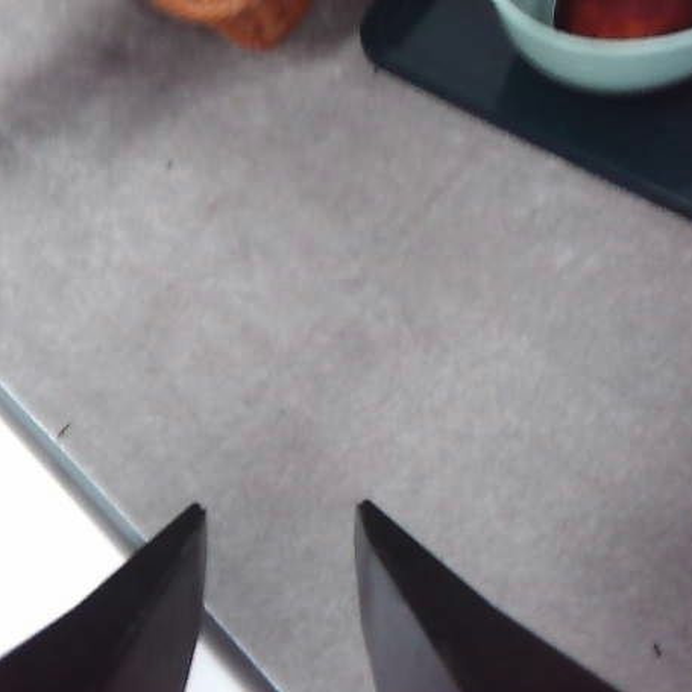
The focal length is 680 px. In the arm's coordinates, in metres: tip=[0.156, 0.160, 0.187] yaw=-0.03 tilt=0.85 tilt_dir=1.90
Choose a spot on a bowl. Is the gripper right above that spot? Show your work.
Bowl: pixel (630, 55)
Where the gripper would land: (435, 600)
Error right in the picture ≈ 0.097 m
Error up in the picture ≈ 0.180 m
Picture right, in the arm's axes = (cos(yaw), sin(yaw)) = (cos(-0.03), sin(-0.03)) = (1.000, -0.030)
Picture up, in the arm's axes = (-sin(yaw), cos(yaw)) = (0.030, 1.000)
Move = error right * picture right + error up * picture up = 0.097 * (1.000, -0.030) + 0.180 * (0.030, 1.000) = (0.102, 0.177) m
New position = tip + move = (0.156, 0.160) + (0.102, 0.177) = (0.258, 0.337) m
Length of the move = sqrt(0.102^2 + 0.177^2) = 0.204 m
Lined up (within 0.02 m)? 0.204 >= 0.02, so no
